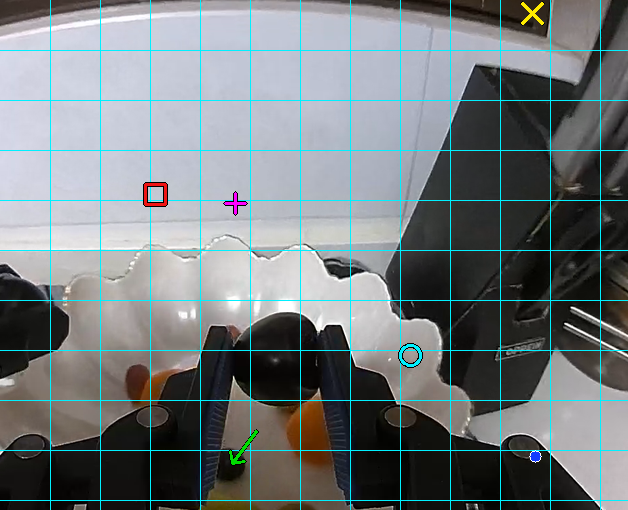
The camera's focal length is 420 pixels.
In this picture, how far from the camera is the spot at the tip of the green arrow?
The z-distance from the camera to the spot at the tip of the green arrow is 228 millimetres.
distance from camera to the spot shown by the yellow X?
The spot shown by the yellow X lies at roughly 361 millimetres from the camera.
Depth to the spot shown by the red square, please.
The scene depth at the spot shown by the red square is 348 millimetres.
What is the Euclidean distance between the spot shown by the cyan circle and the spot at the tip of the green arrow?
The real-world distance between the spot shown by the cyan circle and the spot at the tip of the green arrow is approximately 135 millimetres.
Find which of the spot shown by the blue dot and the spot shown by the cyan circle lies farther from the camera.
Of the spot shown by the blue dot and the spot shown by the cyan circle, the one farther from the camera is the spot shown by the cyan circle.
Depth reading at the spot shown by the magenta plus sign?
From the viewpoint of this photo, the spot shown by the magenta plus sign is 368 millimetres away.
